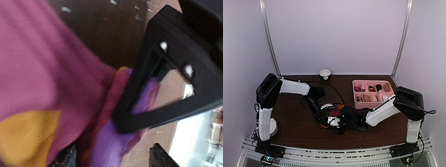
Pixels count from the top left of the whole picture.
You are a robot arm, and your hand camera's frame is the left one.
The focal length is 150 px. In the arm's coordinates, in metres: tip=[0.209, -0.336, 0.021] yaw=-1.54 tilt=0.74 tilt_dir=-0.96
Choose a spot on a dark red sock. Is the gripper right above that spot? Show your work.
Dark red sock: at (23, 60)
Going straight down, the gripper lands at: (113, 151)
Error right in the image ≈ -0.050 m
Error up in the image ≈ 0.061 m
Image right, in the arm's axes = (cos(yaw), sin(yaw)) = (cos(-1.54), sin(-1.54)) = (0.031, -1.000)
Image up, in the arm's axes = (-sin(yaw), cos(yaw)) = (1.000, 0.031)
Move = error right × image right + error up × image up = -0.050 × (0.031, -1.000) + 0.061 × (1.000, 0.031) = (0.059, 0.052) m
New position = tip + move = (0.209, -0.336) + (0.059, 0.052) = (0.268, -0.284) m
Length of the move = √(0.059² + 0.052²) = 0.079 m
Lined up (within 0.02 m)? 0.079 ≥ 0.02, so no
